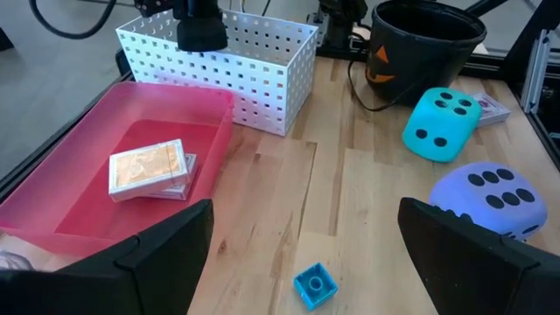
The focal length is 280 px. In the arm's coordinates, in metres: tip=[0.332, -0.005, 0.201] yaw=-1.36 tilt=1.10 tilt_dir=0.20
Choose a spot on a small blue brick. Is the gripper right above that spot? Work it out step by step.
Small blue brick: pixel (315, 284)
Going straight down, the gripper lands: below the picture
Offset right in the picture ≈ 0.029 m
Offset up in the picture ≈ 0.043 m
Picture right, in the arm's axes = (cos(yaw), sin(yaw)) = (cos(-1.36), sin(-1.36)) = (0.209, -0.978)
Picture up, in the arm's axes = (-sin(yaw), cos(yaw)) = (0.978, 0.209)
Move = offset right × picture right + offset up × picture up = 0.029 × (0.209, -0.978) + 0.043 × (0.978, 0.209) = (0.048, -0.019) m
Goal = tip + move = (0.332, -0.005) + (0.048, -0.019) = (0.380, -0.024) m
Distance to move = √(0.048² + (-0.019)²) = 0.052 m
Lined up (within 0.02 m)? 0.052 ≥ 0.02, so no
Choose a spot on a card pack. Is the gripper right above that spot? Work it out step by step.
Card pack: pixel (149, 171)
Going straight down, the gripper lands: below the picture
Offset right in the picture ≈ -0.170 m
Offset up in the picture ≈ 0.166 m
Picture right, in the arm's axes = (cos(yaw), sin(yaw)) = (cos(-1.36), sin(-1.36)) = (0.209, -0.978)
Picture up, in the arm's axes = (-sin(yaw), cos(yaw)) = (0.978, 0.209)
Move = offset right × picture right + offset up × picture up = -0.170 × (0.209, -0.978) + 0.166 × (0.978, 0.209) = (0.127, 0.201) m
Goal = tip + move = (0.332, -0.005) + (0.127, 0.201) = (0.459, 0.196) m
Distance to move = √(0.127² + 0.201²) = 0.238 m
Lined up (within 0.02 m)? 0.238 ≥ 0.02, so no
